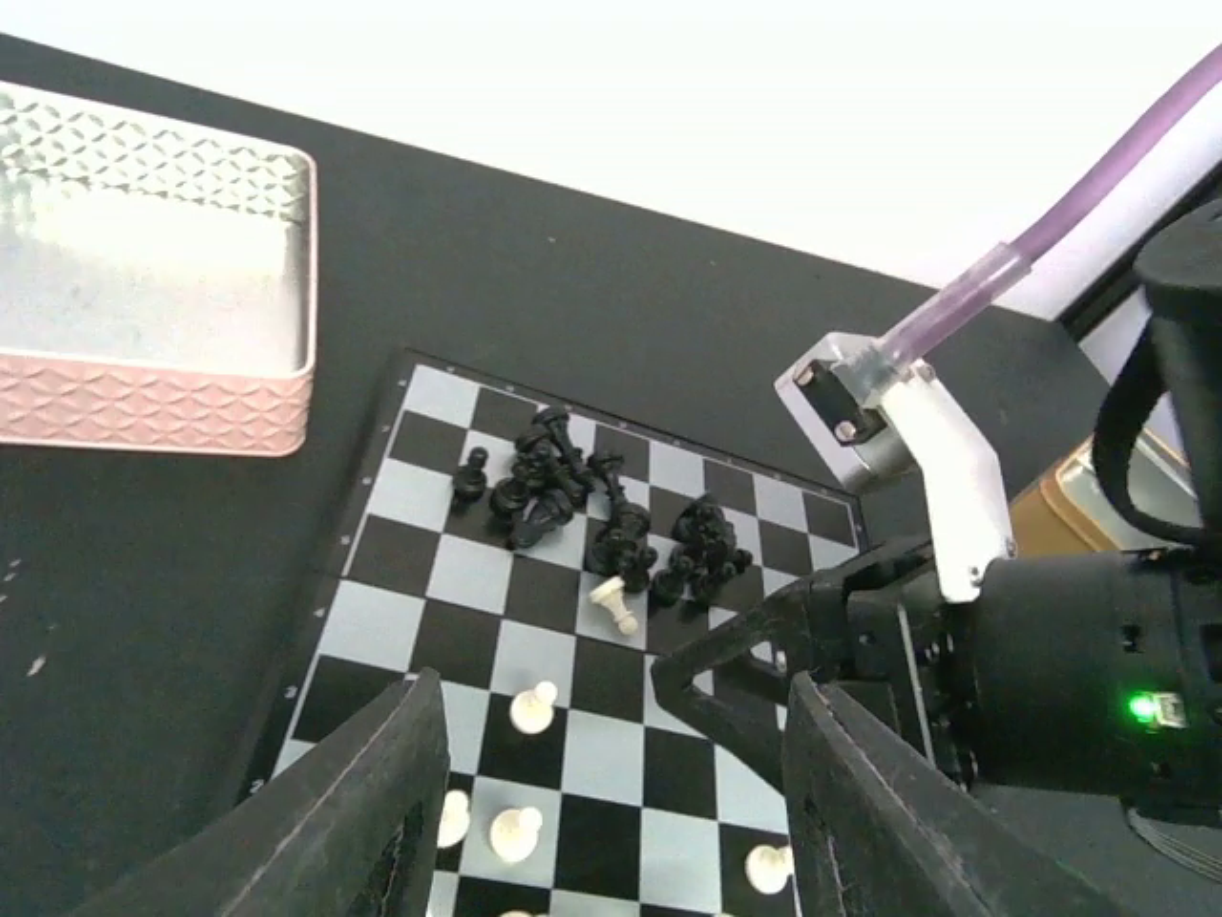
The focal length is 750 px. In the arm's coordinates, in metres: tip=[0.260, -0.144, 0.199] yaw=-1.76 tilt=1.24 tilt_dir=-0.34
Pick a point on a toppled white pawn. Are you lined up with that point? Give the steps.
Toppled white pawn: at (608, 593)
Going straight down, the gripper lands: below the image
Offset right in the image: about 0.063 m
Offset up in the image: about 0.136 m
Image right, in the arm's axes = (cos(yaw), sin(yaw)) = (cos(-1.76), sin(-1.76)) = (-0.188, -0.982)
Image up, in the arm's axes = (-sin(yaw), cos(yaw)) = (0.982, -0.188)
Move = offset right * image right + offset up * image up = 0.063 * (-0.188, -0.982) + 0.136 * (0.982, -0.188) = (0.122, -0.087) m
New position = tip + move = (0.260, -0.144) + (0.122, -0.087) = (0.382, -0.231) m
Length of the move = sqrt(0.122^2 + (-0.087)^2) = 0.150 m
Lined up (within 0.02 m)? 0.150 >= 0.02, so no
